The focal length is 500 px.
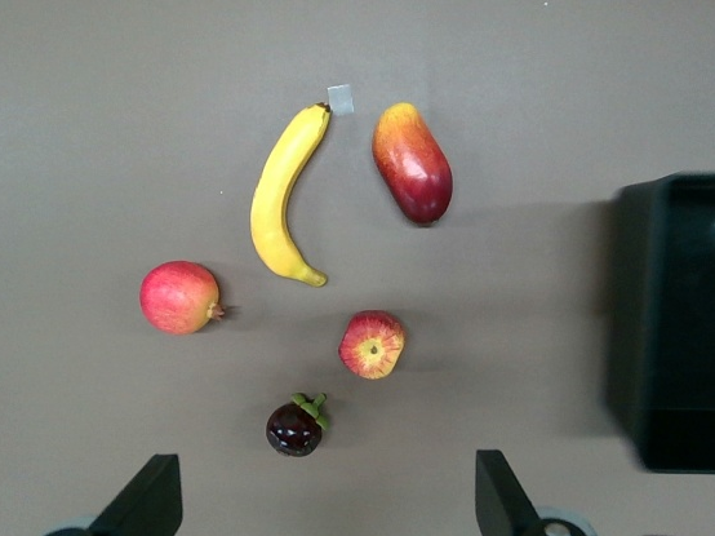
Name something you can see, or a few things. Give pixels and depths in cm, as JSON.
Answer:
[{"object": "box", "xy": [624, 308], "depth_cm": 51.7}, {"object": "yellow banana", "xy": [284, 191], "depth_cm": 51.4}, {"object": "apple", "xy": [372, 344], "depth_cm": 50.3}]

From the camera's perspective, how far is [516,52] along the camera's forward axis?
51.2 cm

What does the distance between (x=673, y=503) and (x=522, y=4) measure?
0.586 m

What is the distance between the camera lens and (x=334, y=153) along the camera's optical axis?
536 millimetres

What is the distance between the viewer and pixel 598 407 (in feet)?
1.851

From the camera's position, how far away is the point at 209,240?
1.828 feet

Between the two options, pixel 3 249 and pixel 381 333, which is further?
pixel 3 249

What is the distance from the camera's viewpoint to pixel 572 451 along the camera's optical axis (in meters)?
0.573

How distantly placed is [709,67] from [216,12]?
510 mm

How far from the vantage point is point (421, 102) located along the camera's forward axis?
52.4 cm

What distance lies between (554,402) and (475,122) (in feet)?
1.067

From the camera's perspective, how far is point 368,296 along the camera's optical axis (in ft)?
1.829

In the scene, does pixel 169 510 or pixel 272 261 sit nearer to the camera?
pixel 169 510

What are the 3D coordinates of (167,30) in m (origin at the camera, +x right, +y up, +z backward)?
(-0.200, 0.249, -0.526)

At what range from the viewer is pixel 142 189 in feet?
1.813

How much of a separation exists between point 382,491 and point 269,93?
1.549 ft

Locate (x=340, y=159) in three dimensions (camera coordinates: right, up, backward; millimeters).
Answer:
(-19, 116, -537)

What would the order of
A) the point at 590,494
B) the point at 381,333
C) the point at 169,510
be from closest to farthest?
the point at 169,510, the point at 381,333, the point at 590,494
